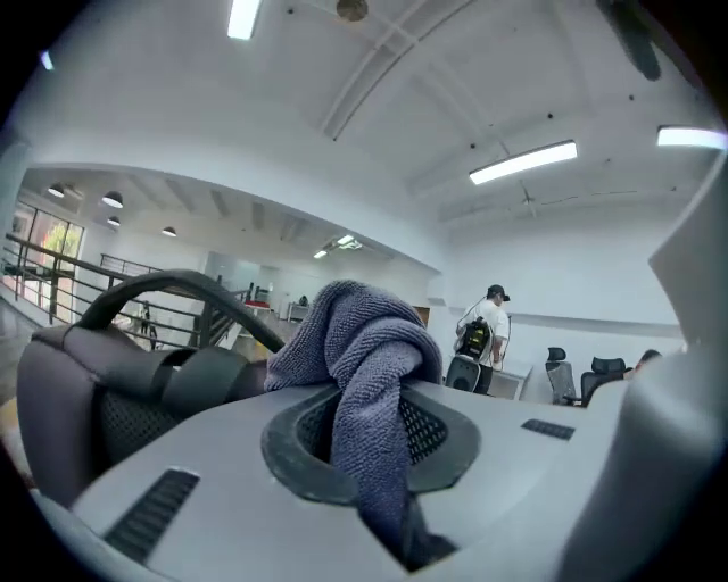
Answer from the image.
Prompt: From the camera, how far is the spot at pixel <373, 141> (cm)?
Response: 199.7 centimetres

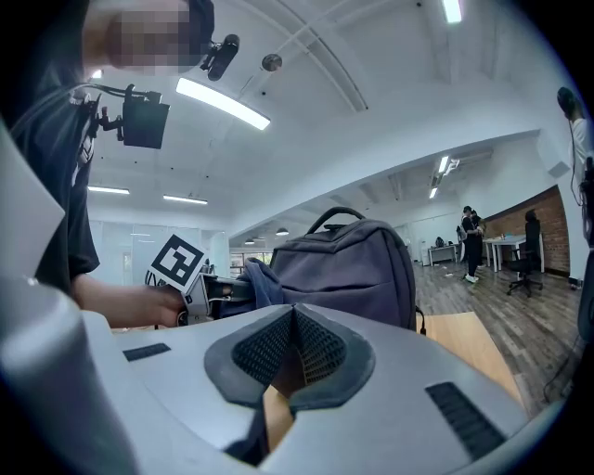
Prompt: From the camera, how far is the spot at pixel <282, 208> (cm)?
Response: 313.6 centimetres

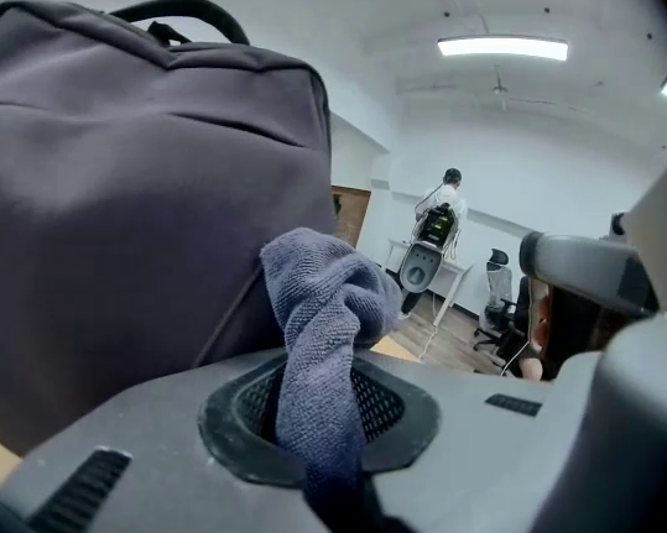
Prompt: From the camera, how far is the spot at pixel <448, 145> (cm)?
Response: 237.2 centimetres

